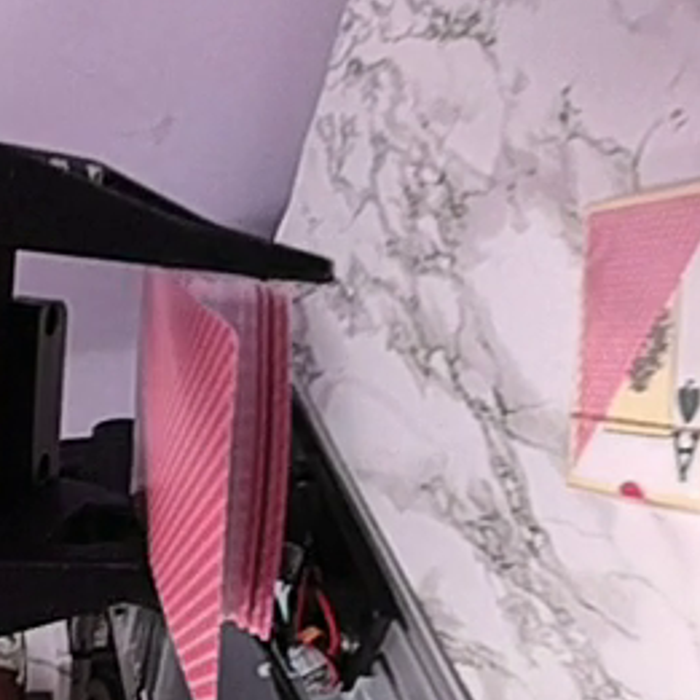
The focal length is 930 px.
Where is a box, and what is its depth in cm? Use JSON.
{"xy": [677, 323], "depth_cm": 24.6}
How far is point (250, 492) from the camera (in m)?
0.158
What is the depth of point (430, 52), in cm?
42.3
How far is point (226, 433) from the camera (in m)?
0.149
